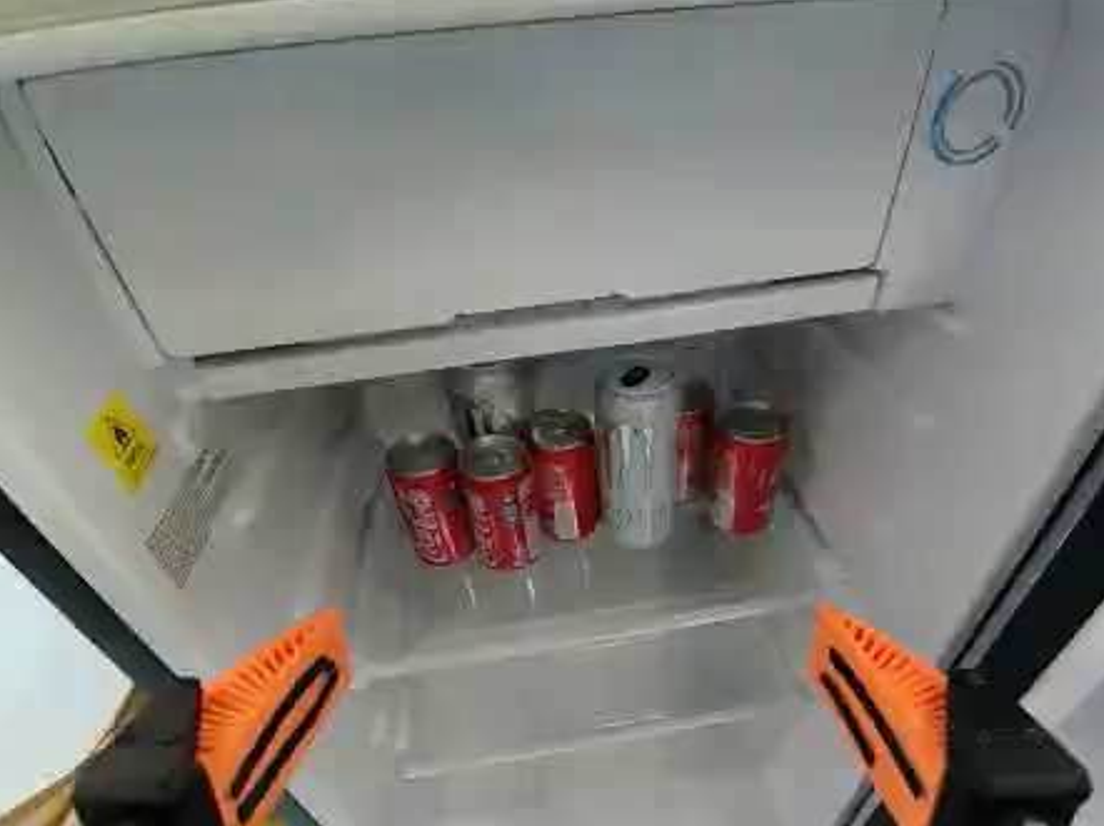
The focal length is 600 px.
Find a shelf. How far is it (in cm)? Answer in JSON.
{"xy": [618, 627], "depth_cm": 46.0}
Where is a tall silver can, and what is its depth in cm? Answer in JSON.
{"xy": [643, 462], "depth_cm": 43.7}
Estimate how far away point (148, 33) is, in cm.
12.9
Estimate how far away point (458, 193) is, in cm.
23.2
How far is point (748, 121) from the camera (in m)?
0.232
